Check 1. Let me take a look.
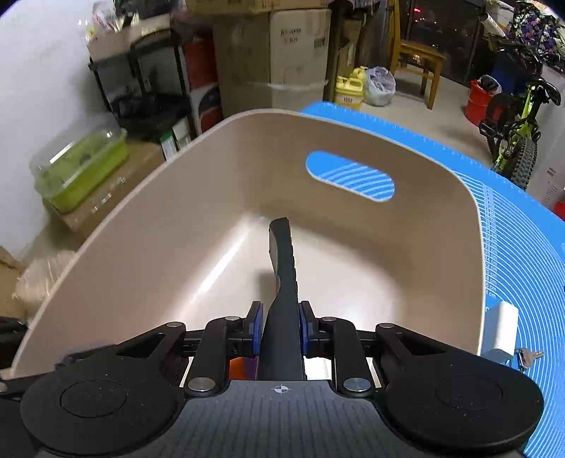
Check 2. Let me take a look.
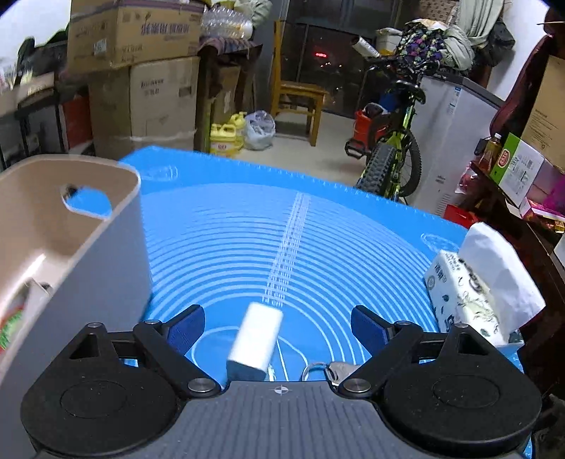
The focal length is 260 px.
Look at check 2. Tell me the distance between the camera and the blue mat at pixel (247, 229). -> 0.321m
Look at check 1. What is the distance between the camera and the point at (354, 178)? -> 0.321m
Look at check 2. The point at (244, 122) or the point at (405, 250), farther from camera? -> The point at (244, 122)
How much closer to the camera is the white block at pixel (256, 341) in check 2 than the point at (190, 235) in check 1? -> 0.038m
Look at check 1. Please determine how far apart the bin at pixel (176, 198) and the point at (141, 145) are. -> 0.793m
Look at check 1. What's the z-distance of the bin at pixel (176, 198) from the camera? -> 0.177m
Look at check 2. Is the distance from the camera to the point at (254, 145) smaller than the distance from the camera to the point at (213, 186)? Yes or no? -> No
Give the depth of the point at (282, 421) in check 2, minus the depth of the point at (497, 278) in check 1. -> -0.190m
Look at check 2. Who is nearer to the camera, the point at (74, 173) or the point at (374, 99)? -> The point at (74, 173)
